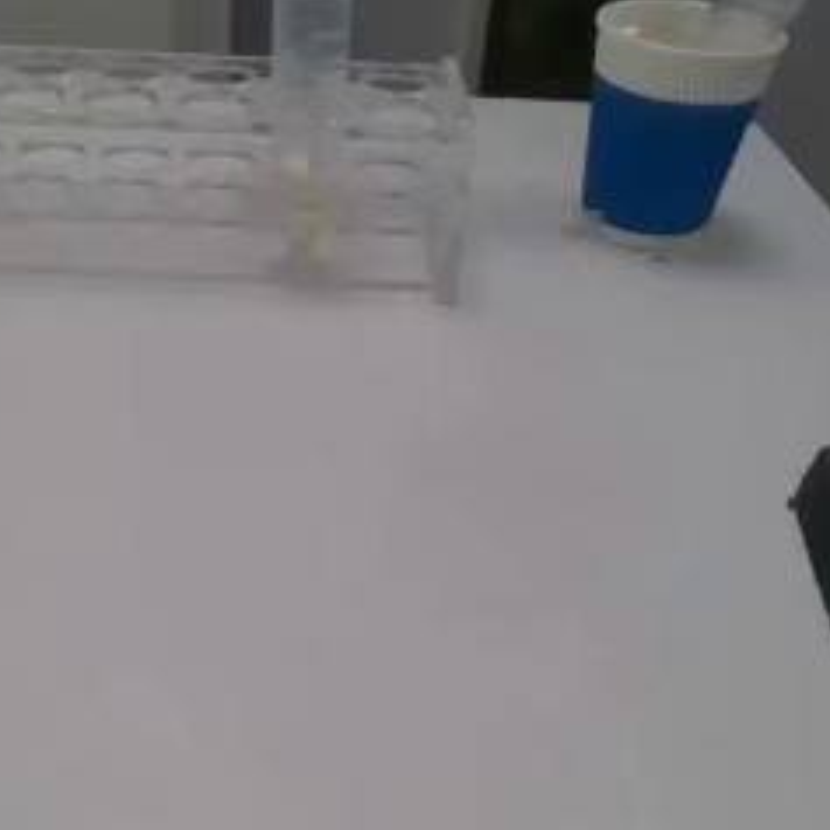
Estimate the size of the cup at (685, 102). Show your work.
True span ≈ 10.1 cm
Edge pixels: (675, 231), (693, 0)
Span in the image = √((693 − 675)² + (231 − 0)²) = 232 px
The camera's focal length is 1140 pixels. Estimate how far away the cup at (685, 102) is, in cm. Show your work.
Depth = focal length × true span ÷ span in the image = 1140 × 10.1 ÷ 232 = 49.6 cm
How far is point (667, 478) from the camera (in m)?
0.377
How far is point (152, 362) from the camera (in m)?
0.421
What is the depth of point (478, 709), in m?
0.296
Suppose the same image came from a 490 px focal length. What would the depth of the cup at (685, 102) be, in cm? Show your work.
Depth = focal length × true span ÷ span in the image = 490 × 10.1 ÷ 232 = 21.3 cm
